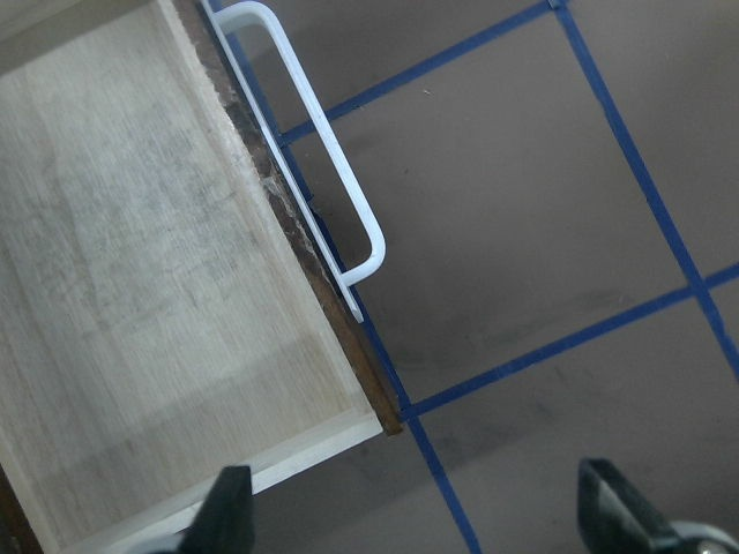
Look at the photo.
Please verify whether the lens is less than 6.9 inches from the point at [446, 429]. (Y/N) N
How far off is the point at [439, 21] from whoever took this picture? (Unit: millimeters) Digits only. 410
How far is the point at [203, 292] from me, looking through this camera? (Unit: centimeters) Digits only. 32.2
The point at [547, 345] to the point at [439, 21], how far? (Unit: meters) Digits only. 0.261
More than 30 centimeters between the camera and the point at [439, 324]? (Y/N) Y
